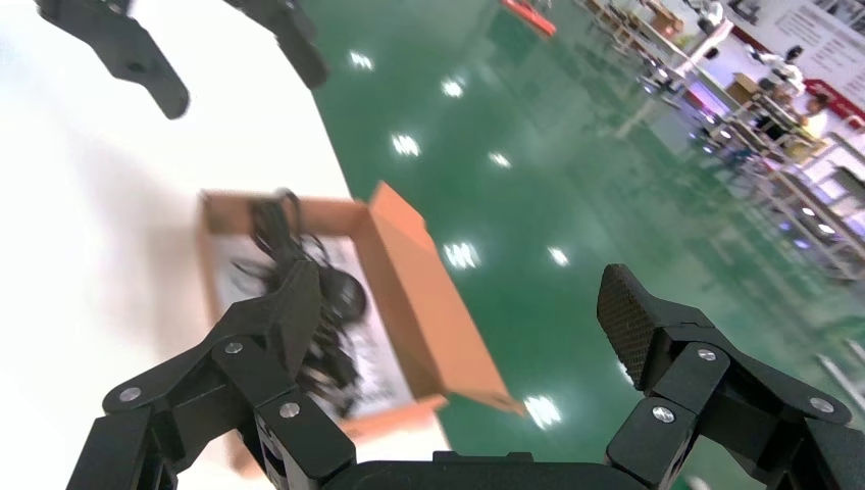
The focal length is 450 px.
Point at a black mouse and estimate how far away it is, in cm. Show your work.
Position in the image: (344, 295)
Edges: (338, 269), (349, 321)
Span in pixels = √((349 - 338)² + (321 - 269)²) = 53 px
Physical span ≈ 5.6 cm
Depth = focal length · physical span / span in pixels = 450 · 5.6 / 53 = 47.5 cm
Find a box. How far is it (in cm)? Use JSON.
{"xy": [437, 342], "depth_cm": 47.0}
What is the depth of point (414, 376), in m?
0.46
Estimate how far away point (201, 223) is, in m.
0.42
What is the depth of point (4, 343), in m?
0.32
